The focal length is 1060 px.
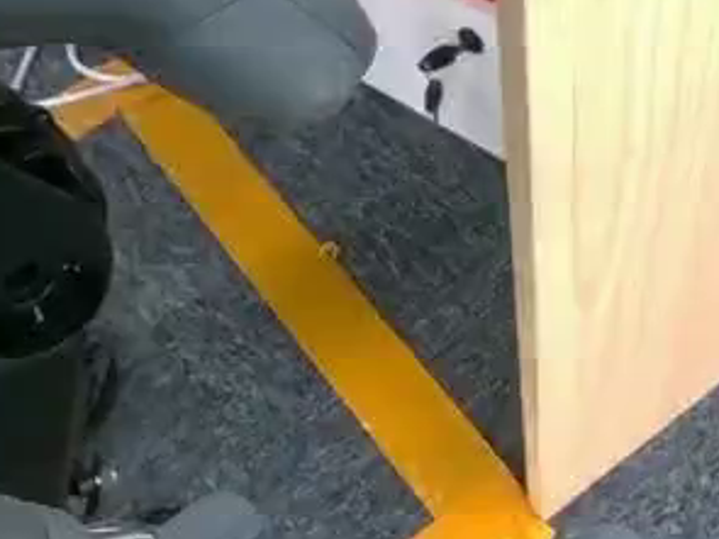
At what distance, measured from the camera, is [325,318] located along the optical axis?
0.818 meters

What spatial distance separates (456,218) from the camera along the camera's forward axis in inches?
33.52

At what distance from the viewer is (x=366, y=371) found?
78.6cm

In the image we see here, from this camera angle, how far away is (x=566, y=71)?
34.8 cm

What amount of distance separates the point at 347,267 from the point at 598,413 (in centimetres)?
28.1

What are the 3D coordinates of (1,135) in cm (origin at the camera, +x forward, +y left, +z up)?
(35.6, 12.0, 4.5)

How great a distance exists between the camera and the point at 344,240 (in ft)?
2.807

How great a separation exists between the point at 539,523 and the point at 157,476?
273mm

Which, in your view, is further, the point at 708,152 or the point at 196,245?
the point at 196,245

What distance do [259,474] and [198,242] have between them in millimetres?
218

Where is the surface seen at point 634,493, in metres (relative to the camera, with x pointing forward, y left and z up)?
(0.702, -0.185, -0.151)

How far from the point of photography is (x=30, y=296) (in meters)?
0.372

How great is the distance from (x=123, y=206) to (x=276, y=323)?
190mm

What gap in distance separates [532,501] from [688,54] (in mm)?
385

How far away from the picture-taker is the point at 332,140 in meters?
0.915

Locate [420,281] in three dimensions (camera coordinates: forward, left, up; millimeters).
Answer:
(823, -48, -10)

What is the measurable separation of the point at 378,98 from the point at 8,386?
58.7 centimetres

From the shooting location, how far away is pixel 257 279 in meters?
0.845

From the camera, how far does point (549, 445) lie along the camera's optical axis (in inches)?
23.89

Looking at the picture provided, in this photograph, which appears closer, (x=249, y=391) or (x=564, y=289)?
(x=564, y=289)
